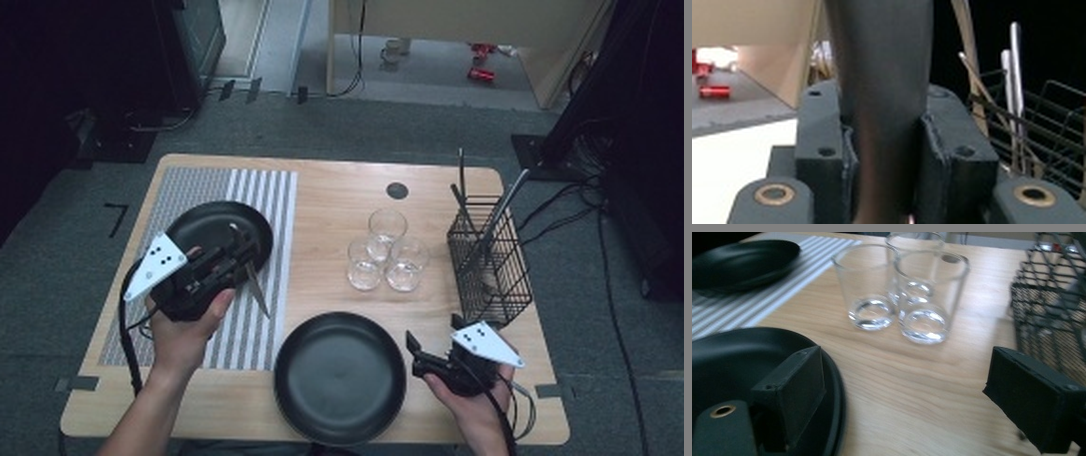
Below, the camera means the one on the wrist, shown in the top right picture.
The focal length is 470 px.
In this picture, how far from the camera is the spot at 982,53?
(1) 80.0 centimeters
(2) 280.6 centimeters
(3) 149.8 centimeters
3

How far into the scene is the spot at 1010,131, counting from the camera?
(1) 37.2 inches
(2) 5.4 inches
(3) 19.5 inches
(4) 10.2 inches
3

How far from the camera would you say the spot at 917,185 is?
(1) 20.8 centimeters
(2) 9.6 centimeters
2

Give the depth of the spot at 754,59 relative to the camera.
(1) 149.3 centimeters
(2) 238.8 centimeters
2

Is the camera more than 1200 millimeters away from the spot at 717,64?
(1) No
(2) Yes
2

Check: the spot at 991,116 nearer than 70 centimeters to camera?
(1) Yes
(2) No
1

